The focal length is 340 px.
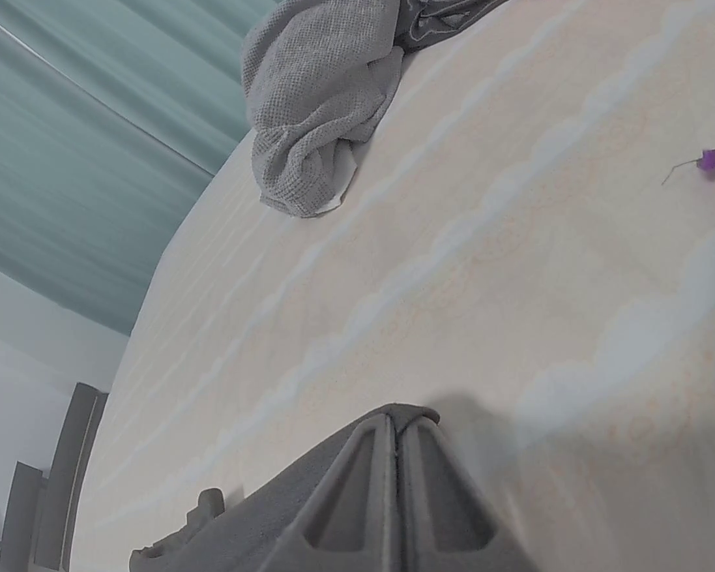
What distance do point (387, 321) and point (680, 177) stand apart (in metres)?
0.120

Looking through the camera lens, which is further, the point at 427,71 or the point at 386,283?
the point at 427,71

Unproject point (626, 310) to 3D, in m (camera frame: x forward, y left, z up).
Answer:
(0.074, -0.071, -0.008)

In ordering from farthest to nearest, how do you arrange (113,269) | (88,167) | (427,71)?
1. (113,269)
2. (88,167)
3. (427,71)

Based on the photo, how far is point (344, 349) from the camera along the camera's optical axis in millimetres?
158

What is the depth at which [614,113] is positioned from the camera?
94mm

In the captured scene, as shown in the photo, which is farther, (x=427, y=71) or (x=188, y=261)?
(x=188, y=261)

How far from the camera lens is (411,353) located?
0.127m

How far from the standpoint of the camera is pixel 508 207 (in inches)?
4.68

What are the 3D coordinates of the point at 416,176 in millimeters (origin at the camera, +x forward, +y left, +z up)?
(176, -32, 59)

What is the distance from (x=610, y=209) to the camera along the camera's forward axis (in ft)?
0.283

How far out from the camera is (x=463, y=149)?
6.10 inches

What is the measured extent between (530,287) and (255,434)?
0.542 ft

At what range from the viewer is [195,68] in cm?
114.8

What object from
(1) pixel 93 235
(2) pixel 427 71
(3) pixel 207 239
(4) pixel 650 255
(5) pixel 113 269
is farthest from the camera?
(5) pixel 113 269

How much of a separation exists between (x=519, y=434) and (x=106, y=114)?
1823 mm

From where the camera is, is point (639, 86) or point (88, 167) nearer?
point (639, 86)

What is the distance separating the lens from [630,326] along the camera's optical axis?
0.071 metres

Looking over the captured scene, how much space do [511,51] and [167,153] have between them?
5.420 ft

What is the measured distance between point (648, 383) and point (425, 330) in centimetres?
7.7

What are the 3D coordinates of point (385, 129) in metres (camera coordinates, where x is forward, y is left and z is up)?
(0.234, -0.020, 0.116)

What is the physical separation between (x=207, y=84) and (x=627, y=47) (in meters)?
1.523

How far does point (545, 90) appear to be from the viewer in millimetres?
126
